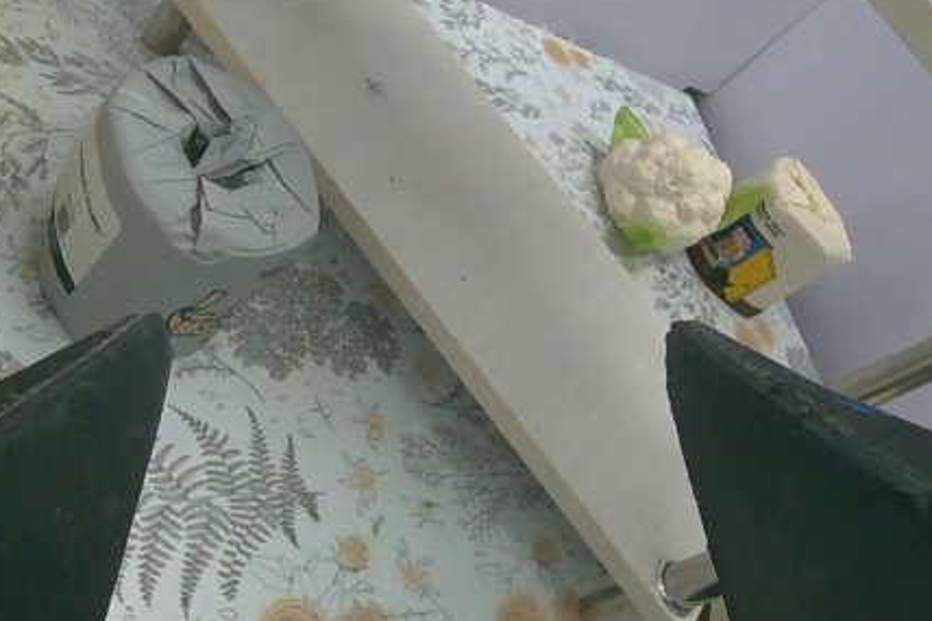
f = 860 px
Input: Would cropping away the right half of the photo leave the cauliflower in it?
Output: no
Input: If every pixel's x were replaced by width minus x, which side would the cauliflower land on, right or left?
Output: left
